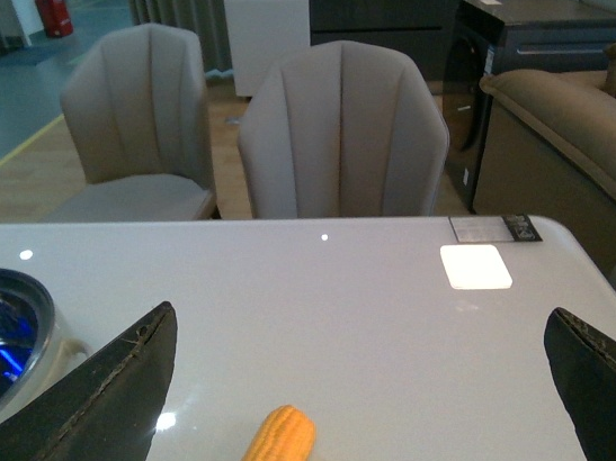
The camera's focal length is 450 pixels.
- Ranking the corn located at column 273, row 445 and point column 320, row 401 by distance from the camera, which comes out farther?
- point column 320, row 401
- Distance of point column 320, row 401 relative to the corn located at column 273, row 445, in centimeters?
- about 11.0 centimeters
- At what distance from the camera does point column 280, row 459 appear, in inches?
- about 14.6 inches
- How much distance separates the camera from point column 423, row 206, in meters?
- about 1.040 meters
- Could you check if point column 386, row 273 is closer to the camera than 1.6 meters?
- yes
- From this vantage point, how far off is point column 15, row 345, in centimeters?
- about 47.1 centimeters
